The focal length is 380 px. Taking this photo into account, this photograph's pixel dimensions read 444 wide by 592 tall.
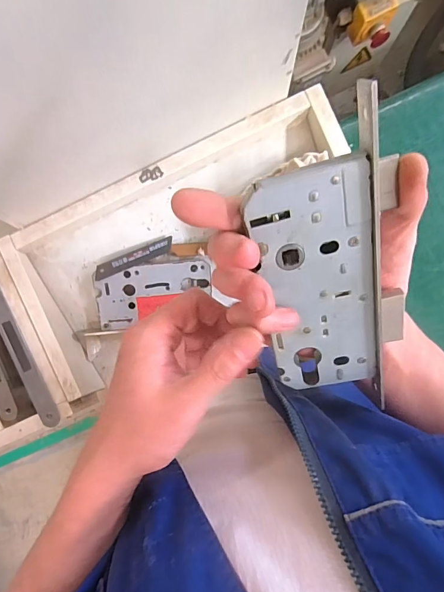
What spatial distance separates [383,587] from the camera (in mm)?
160

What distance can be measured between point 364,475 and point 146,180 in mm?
375

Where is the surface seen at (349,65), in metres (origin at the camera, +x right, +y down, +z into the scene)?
(0.346, -0.618, 1.177)

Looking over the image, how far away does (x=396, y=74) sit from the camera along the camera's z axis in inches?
71.71

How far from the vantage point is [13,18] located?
237 mm

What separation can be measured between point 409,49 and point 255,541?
203.1 cm

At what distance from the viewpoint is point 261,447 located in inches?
10.85

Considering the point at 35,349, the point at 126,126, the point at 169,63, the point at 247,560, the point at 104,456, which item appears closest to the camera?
the point at 247,560

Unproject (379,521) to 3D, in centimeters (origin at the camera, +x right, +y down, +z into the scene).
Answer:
(7.7, 11.0, 17.6)

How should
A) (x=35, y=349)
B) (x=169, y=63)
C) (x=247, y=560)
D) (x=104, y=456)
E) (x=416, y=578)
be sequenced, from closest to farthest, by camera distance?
(x=416, y=578)
(x=247, y=560)
(x=104, y=456)
(x=169, y=63)
(x=35, y=349)

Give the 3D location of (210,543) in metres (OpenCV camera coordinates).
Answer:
(-0.007, 0.140, 0.199)

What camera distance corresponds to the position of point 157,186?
1.505 ft

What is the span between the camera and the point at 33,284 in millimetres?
460

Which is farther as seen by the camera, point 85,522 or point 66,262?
point 66,262

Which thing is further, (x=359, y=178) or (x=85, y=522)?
(x=85, y=522)

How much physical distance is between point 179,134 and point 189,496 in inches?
14.02

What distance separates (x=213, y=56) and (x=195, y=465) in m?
0.33

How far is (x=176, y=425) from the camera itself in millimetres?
214

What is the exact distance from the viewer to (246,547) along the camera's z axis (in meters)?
0.20

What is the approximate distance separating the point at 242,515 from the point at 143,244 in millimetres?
336

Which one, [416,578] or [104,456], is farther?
[104,456]

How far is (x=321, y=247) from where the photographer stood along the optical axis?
8.32 inches

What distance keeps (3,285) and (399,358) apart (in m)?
0.42
